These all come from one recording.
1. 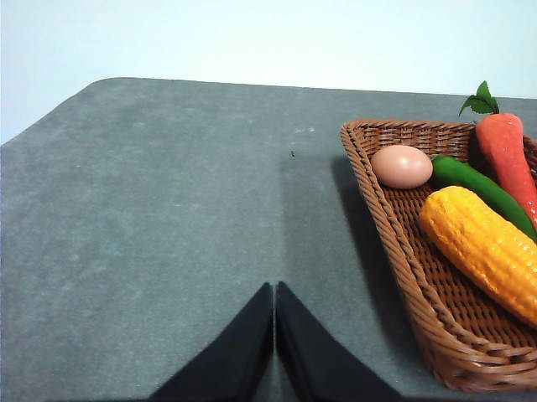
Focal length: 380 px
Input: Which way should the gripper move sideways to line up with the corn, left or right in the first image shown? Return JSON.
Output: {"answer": "right"}
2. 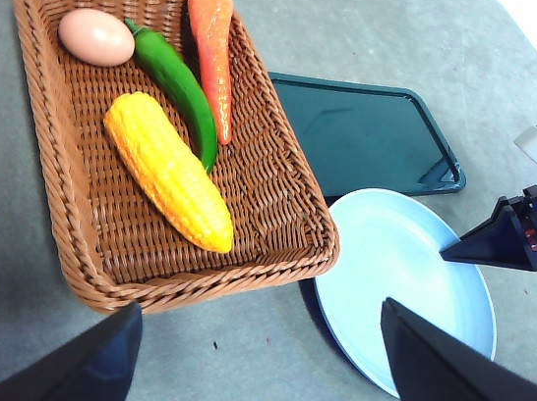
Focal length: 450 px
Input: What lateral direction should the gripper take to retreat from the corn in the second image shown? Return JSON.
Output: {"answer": "right"}
